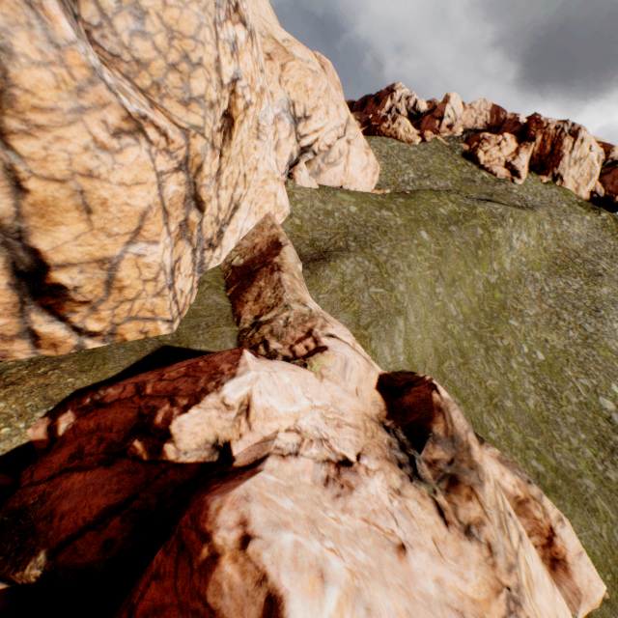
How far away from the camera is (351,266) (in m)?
20.9

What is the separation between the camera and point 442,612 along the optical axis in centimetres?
711

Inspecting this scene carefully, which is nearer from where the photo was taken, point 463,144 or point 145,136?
point 145,136

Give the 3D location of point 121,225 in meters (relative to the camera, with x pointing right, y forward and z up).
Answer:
(-6.30, 10.36, 2.80)

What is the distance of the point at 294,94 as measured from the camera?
2273 centimetres

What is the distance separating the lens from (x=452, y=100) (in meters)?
67.7

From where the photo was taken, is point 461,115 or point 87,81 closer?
point 87,81

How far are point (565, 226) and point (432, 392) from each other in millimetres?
53389

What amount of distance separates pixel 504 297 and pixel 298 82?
2681cm

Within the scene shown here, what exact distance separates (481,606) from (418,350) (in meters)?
12.9

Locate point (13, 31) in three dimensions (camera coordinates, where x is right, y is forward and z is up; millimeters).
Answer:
(-6173, 6445, 5791)

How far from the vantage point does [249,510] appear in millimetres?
5844

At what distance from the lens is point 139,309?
12891 mm

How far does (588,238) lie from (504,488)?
5663 cm

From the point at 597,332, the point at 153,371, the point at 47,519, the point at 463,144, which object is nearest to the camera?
the point at 47,519

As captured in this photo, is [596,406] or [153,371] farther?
[596,406]

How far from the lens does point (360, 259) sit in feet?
71.4

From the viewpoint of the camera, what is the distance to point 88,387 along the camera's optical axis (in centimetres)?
1115

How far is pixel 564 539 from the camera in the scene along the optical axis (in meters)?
12.9

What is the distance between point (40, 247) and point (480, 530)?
55.1ft

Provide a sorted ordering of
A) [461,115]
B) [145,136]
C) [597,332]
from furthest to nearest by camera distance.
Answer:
1. [461,115]
2. [597,332]
3. [145,136]

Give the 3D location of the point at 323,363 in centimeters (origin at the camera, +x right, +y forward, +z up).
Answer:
(62, 1379, -243)

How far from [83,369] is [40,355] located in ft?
5.85
